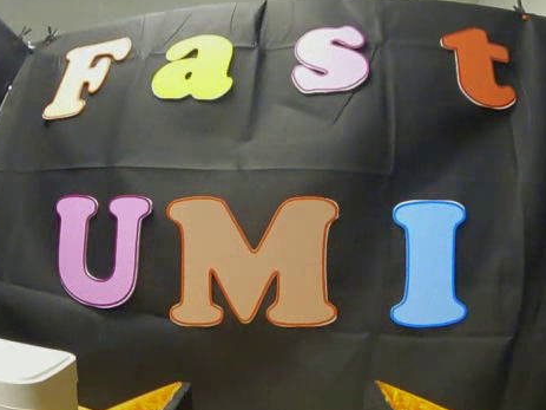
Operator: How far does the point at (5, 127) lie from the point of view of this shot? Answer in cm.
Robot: 105.4
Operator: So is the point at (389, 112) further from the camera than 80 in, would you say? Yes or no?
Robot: no
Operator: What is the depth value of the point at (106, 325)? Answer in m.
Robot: 0.773
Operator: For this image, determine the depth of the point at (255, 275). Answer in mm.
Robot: 750
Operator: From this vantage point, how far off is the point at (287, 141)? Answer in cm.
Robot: 85.3
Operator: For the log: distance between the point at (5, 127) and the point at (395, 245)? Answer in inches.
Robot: 49.0
